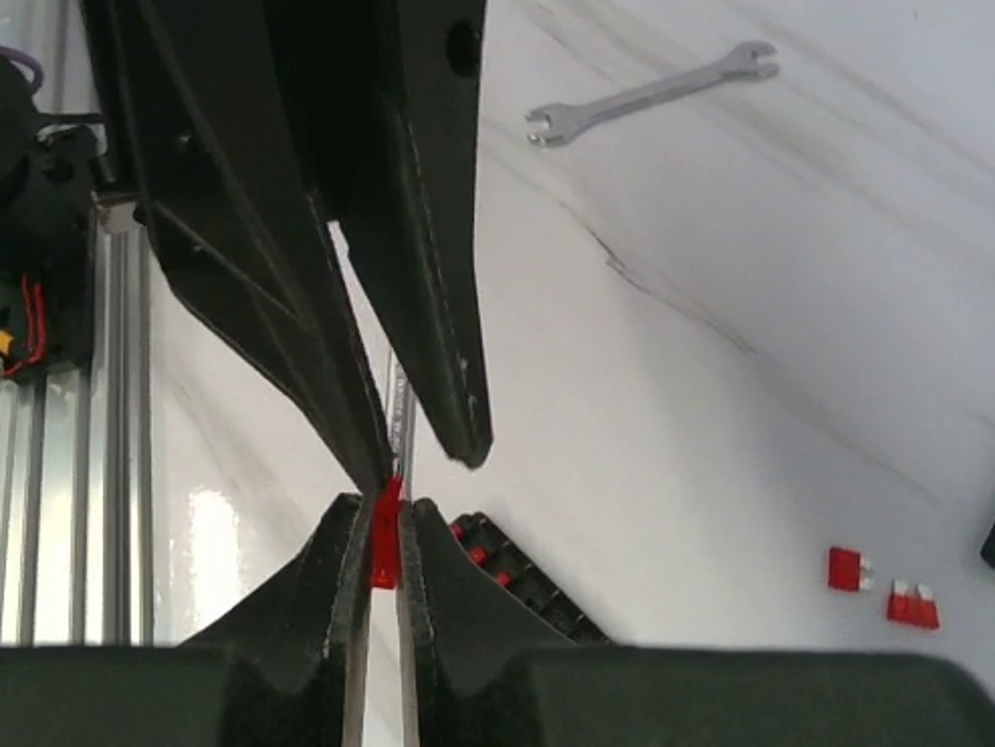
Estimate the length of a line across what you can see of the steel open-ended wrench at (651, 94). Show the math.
True size ≈ 14.6 cm
Endpoints: (531, 132), (760, 60)
Apparent size = sqrt((760 - 531)^2 + (132 - 60)^2) = 240 px
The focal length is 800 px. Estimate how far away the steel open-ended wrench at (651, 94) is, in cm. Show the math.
Depth = focal length * true size / apparent size = 800 * 14.6 / 240 = 48.7 cm
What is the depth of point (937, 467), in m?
0.361
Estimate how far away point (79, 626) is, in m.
0.409
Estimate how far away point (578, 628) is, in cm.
34.3
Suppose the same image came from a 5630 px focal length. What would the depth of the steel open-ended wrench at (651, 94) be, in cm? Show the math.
Depth = focal length * true size / apparent size = 5630 * 14.6 / 240 = 342.5 cm
